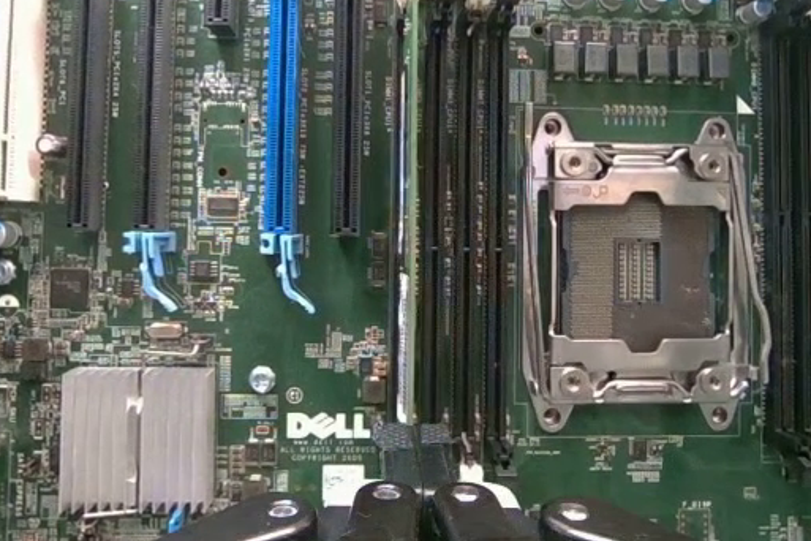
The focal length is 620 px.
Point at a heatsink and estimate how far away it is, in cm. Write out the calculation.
Location: (136, 426)
Edge pixels: (60, 438), (214, 438)
Apparent span = 214 − 60 = 154 px
True span ≈ 4.5 cm
Distance = focal length × true span / apparent span = 620 × 4.5 / 154 = 18.1 cm
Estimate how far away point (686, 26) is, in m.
0.21
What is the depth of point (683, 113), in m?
0.21
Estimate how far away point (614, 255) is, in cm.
20.3
